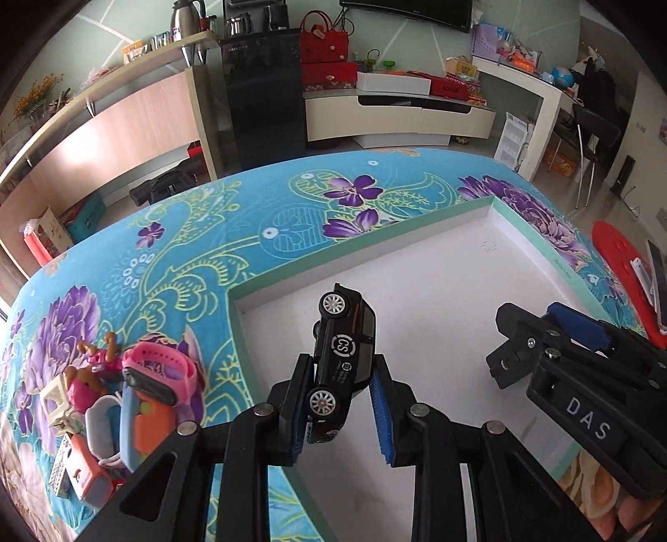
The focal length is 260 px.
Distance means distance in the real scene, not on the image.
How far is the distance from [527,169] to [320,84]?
1372mm

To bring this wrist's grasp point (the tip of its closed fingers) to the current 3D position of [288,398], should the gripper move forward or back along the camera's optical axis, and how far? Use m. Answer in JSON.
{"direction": "back", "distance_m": 0.046}

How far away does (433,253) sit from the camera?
0.733ft

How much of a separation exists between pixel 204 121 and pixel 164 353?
0.849 m

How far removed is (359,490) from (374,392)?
77 millimetres

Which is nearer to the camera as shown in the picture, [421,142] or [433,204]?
[433,204]

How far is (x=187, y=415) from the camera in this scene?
0.145 metres

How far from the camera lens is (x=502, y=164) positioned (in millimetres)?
373

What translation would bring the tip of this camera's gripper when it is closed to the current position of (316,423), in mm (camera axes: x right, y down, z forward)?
(-8, 15, -41)

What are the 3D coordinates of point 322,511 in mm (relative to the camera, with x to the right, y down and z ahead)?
(-9, 128, 111)

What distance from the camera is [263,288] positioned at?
18.2 cm

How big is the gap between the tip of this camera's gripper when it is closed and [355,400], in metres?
0.041

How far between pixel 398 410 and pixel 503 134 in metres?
1.890

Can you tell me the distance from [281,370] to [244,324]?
47 mm

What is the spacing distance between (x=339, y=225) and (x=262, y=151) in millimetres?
1049

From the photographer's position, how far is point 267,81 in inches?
30.04

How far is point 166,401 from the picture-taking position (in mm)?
124

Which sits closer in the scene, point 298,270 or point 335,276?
point 298,270

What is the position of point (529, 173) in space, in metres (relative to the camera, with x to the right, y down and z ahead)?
(1.259, -0.795, 1.204)

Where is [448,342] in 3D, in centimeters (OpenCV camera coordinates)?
(8.0, 3.6, 17.4)

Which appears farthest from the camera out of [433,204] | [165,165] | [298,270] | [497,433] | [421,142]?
[421,142]

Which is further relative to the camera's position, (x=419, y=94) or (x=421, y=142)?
(x=421, y=142)

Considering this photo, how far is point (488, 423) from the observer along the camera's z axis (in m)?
0.067

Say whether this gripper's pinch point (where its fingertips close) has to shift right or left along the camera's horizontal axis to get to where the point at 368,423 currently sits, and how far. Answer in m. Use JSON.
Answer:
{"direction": "right", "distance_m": 0.019}

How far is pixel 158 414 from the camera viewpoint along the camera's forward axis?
0.128m

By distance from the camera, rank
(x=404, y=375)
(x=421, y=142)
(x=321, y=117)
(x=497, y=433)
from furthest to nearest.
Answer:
1. (x=421, y=142)
2. (x=321, y=117)
3. (x=404, y=375)
4. (x=497, y=433)

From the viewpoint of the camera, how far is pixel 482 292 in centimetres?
19.9
